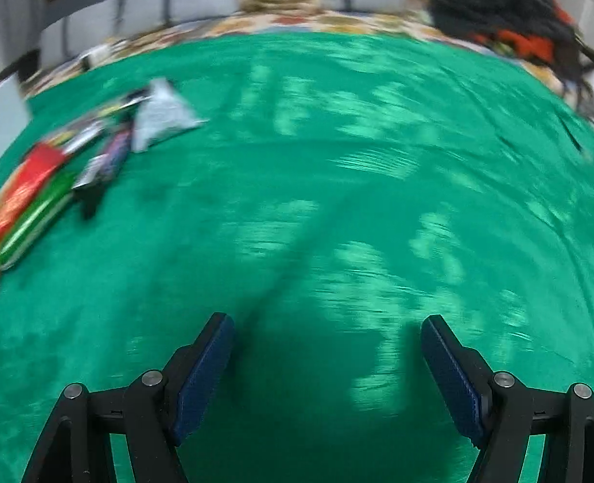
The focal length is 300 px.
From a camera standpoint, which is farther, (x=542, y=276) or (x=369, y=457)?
(x=542, y=276)

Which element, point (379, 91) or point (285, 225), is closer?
point (285, 225)

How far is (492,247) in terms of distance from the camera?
0.141 m

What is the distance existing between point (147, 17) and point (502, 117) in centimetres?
128.1

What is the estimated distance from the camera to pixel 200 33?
2.415 ft

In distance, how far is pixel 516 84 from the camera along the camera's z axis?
1.004 feet

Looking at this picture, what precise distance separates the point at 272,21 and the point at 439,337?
0.992m

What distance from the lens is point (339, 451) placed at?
9.2 centimetres

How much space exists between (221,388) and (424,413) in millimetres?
82

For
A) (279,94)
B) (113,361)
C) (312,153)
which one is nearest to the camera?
(113,361)

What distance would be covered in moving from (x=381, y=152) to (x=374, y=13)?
1078 millimetres

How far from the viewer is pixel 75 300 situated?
0.134 meters

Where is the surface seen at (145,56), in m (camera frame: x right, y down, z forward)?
(-0.272, -0.316, 0.400)

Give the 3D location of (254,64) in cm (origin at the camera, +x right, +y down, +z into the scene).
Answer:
(-5.5, -20.9, 30.9)

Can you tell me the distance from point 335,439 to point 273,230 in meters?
0.104

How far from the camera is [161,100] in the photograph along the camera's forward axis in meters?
0.198

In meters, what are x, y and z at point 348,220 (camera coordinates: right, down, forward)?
(0.027, -0.011, 0.157)

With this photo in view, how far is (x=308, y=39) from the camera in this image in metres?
0.373

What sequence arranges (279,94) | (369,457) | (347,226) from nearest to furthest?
(369,457) < (347,226) < (279,94)

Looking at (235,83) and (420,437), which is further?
(235,83)

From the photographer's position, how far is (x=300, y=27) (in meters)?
0.685

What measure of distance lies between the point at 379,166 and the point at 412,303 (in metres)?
0.096

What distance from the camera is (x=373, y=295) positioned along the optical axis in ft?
0.429
